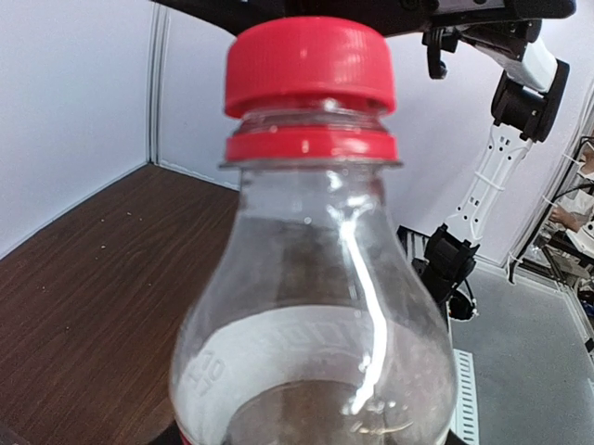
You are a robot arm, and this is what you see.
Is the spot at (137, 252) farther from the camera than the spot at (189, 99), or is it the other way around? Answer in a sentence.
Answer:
Of the spot at (137, 252) and the spot at (189, 99), the one sitting further away is the spot at (189, 99).
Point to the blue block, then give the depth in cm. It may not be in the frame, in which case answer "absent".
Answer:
absent
